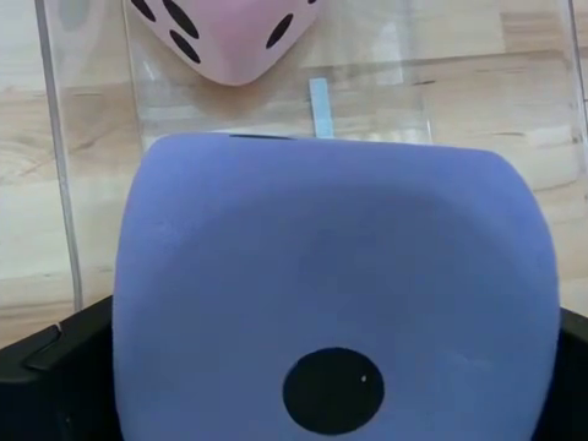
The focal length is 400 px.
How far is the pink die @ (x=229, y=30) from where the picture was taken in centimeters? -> About 13.4 cm.
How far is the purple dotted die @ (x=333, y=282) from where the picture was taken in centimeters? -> About 6.3 cm.
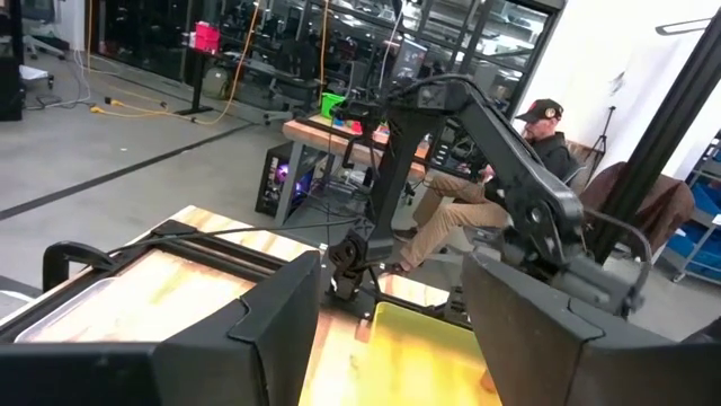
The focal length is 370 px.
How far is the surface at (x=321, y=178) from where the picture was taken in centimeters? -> About 310.4 cm.
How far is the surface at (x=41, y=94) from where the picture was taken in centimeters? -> About 340.8 cm.
